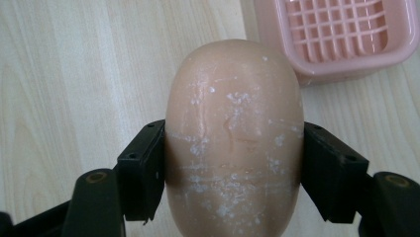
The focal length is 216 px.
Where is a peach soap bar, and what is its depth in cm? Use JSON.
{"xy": [235, 143], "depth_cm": 6.7}
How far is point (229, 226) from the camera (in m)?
0.069
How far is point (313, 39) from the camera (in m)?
0.136
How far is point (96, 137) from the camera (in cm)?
15.6
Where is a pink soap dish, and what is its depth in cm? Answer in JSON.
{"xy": [342, 34], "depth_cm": 14.3}
